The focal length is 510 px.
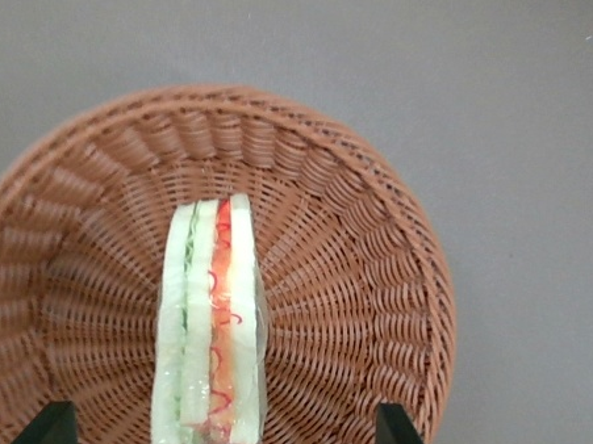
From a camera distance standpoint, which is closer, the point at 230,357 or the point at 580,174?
the point at 230,357

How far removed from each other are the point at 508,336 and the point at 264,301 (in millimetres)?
183

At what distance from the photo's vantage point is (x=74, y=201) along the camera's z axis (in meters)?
0.31

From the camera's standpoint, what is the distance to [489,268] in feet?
1.19

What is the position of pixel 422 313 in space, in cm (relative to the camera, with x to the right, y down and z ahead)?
(7.5, 5.5, 30.7)

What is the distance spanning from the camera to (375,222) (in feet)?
1.02

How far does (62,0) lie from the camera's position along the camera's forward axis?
0.33 metres

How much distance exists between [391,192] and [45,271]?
0.22m

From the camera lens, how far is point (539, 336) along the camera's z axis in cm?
36.9

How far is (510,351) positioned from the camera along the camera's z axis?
1.203ft

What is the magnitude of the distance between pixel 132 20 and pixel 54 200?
128mm

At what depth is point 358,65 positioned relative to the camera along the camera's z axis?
349 millimetres

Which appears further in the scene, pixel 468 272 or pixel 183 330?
pixel 468 272

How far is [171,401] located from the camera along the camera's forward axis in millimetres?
218

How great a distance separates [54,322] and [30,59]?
0.17 metres

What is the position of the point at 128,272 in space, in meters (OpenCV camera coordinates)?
(-0.108, 0.033, 0.321)

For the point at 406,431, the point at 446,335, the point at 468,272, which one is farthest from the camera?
the point at 468,272

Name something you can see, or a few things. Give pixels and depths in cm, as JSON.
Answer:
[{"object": "reddish-brown wicker basket", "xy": [42, 308], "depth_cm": 31.6}, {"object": "sandwich", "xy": [208, 333], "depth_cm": 23.8}]
